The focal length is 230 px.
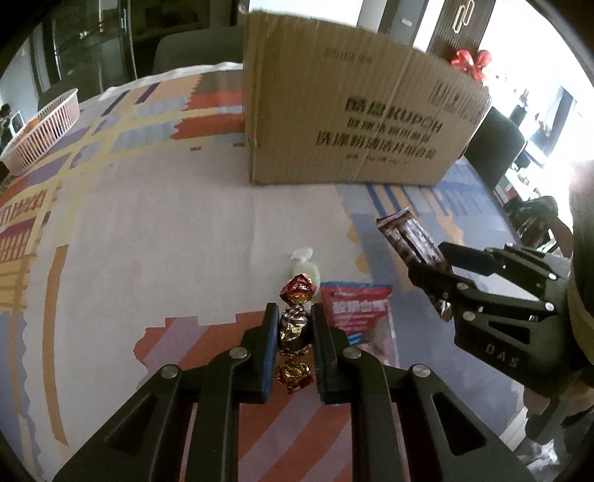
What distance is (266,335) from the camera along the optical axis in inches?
3.26

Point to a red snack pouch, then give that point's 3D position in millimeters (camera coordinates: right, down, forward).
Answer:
(361,314), at (43, 40, 138)

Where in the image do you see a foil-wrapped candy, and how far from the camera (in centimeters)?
[293, 326], 10.5 centimeters

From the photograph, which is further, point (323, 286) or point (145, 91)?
point (145, 91)

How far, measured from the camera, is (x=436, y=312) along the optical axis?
163mm

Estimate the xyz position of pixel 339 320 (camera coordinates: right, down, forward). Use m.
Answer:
(0.028, 0.042, 0.135)

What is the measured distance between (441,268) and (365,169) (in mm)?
114

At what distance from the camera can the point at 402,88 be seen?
0.402ft

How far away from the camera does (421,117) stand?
0.482 ft

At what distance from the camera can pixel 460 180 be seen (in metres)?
0.279

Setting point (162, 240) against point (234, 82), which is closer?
point (162, 240)

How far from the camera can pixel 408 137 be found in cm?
16.8

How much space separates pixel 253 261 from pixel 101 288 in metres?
0.131

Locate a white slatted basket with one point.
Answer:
(40, 129)

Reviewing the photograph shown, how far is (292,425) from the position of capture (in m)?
0.113

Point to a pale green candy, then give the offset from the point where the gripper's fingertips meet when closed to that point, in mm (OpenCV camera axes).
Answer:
(306, 267), offset (8, -24, 31)

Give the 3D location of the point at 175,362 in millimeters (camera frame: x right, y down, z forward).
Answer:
(-77, 71, 121)

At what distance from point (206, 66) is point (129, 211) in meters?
0.500

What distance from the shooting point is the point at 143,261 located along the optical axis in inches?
5.94

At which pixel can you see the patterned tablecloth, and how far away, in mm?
(148, 229), 165 mm

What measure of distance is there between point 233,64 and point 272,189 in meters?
0.493
